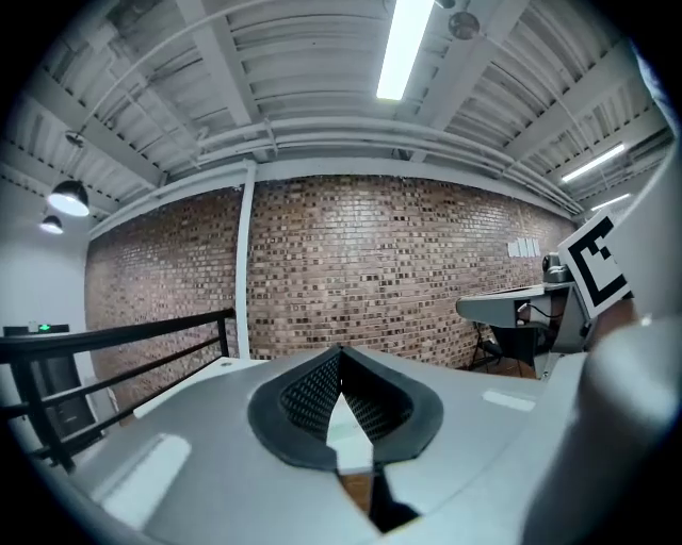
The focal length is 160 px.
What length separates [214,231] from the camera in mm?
1436

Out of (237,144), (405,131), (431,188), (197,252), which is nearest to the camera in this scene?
(237,144)

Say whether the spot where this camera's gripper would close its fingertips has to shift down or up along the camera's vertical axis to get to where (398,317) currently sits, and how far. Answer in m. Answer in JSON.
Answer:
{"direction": "down", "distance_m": 0.401}

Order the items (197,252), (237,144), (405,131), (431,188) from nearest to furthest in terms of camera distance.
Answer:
(237,144) → (405,131) → (197,252) → (431,188)

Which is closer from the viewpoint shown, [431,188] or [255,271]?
[255,271]

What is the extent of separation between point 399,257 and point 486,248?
1282mm

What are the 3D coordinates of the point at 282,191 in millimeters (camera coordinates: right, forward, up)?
(-622, 1546, 846)

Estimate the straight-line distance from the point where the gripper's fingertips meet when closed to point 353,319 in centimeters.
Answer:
138.8

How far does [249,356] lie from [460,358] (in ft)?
7.183

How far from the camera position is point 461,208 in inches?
65.67

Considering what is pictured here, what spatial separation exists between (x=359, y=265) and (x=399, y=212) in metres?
0.728

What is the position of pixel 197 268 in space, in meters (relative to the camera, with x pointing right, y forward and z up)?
(-1.534, 1.375, 0.019)

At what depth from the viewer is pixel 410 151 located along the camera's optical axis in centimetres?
160.8

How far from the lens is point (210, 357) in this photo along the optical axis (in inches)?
50.24

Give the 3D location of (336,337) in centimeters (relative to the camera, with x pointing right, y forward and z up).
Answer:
(-5.0, 140.5, -61.9)

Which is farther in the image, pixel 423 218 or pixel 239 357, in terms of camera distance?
pixel 423 218

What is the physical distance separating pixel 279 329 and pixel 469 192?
2.836 meters

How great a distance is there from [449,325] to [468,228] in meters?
1.187

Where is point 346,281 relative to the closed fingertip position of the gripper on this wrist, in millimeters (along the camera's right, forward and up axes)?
(40, 1366, -48)

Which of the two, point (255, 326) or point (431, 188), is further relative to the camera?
point (431, 188)

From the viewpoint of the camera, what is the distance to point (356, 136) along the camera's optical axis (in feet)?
4.211

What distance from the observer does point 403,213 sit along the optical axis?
5.241 feet

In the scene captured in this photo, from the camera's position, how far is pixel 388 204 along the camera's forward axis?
1.599m

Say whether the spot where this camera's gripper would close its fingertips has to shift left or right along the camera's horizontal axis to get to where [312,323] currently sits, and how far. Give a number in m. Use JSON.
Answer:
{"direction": "left", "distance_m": 0.271}

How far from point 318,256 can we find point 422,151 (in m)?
1.643

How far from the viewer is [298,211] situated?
1.530 m

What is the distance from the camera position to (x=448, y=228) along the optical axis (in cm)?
161.5
